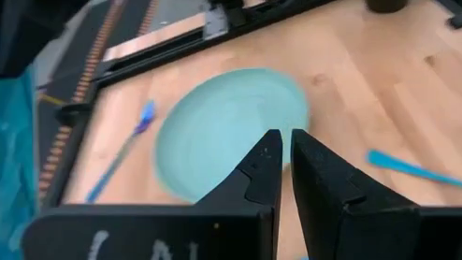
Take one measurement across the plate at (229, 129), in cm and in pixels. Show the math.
Physical size ≈ 24.5 cm
Edge pixels: (155, 160), (305, 96)
Size in pixels = √((305 - 155)² + (160 - 96)²) = 163 px
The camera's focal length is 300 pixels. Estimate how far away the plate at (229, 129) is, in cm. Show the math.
Distance from the camera = focal length · physical size / size in pixels = 300 · 24.5 / 163 = 45.1 cm
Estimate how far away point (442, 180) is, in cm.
33.6
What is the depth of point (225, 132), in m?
0.487
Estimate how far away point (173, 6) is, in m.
2.903
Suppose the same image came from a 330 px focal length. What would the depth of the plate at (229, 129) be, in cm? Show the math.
Distance from the camera = focal length · physical size / size in pixels = 330 · 24.5 / 163 = 49.6 cm
